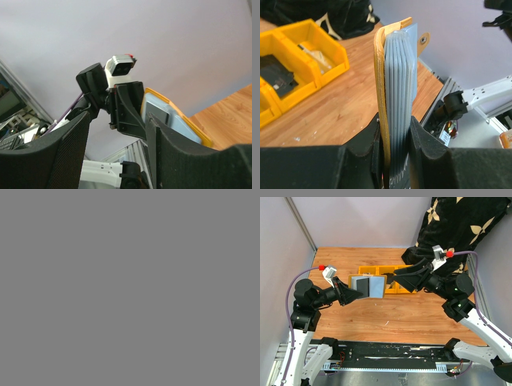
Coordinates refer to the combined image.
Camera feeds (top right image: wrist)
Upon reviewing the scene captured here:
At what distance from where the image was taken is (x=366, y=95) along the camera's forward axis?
0.577 meters

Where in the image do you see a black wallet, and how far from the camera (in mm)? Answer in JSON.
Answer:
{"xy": [270, 72], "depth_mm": 453}

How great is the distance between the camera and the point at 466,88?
0.876 metres

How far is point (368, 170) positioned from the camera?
0.231ft

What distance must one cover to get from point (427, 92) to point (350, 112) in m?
0.370

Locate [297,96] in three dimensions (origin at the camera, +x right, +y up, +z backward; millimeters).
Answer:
(-216, -4, -432)

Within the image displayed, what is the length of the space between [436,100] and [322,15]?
541 mm

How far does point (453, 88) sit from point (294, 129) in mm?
714

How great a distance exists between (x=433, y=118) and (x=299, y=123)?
0.459 metres

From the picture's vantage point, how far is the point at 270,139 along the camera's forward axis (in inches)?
15.45

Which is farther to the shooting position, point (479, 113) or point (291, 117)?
point (479, 113)

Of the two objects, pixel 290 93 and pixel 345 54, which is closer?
pixel 290 93

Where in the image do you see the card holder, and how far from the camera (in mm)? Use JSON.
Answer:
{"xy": [380, 79], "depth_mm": 82}

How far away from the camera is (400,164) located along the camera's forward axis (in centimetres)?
10.7

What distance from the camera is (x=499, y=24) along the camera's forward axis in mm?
315

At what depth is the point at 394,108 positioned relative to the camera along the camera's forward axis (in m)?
0.090

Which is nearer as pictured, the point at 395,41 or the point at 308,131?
the point at 395,41

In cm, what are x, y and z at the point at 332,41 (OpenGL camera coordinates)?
(-16.2, 16.2, -53.4)

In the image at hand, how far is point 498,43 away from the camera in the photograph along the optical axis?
0.692 metres
